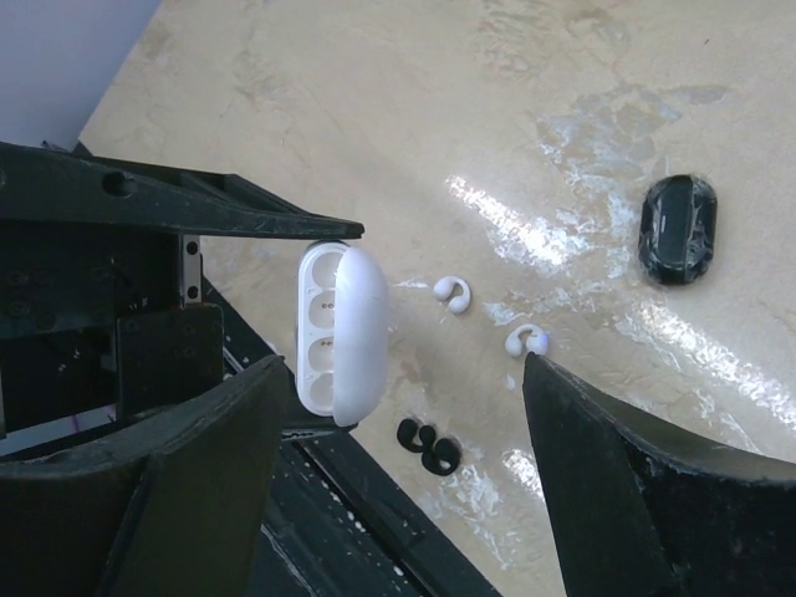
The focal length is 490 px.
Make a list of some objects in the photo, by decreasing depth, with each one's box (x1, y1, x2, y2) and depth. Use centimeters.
- white clip-on earbud: [433, 276, 471, 315], 34.4 cm
- white clip-on earbud: [505, 323, 548, 358], 31.0 cm

